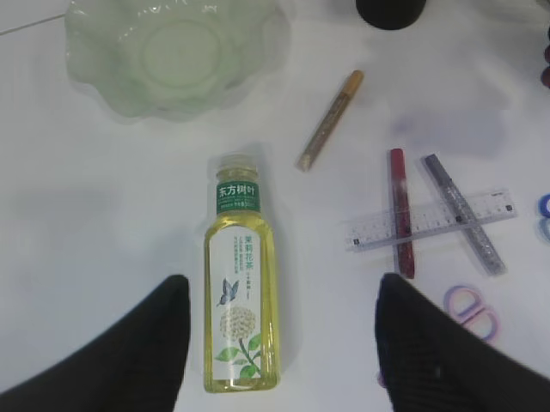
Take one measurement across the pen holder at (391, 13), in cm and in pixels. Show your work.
Physical size: about 6.6 cm
Edges: (360, 15), (419, 15)
Size in pixels = 419 - 360 = 59 px
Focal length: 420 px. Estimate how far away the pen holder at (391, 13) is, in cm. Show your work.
Distance from the camera = focal length * physical size / size in pixels = 420 * 6.6 / 59 = 47.0 cm
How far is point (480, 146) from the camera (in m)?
0.44
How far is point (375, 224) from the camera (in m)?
0.42
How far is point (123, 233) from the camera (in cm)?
42.5
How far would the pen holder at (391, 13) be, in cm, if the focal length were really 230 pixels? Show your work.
Distance from the camera = focal length * physical size / size in pixels = 230 * 6.6 / 59 = 25.7 cm
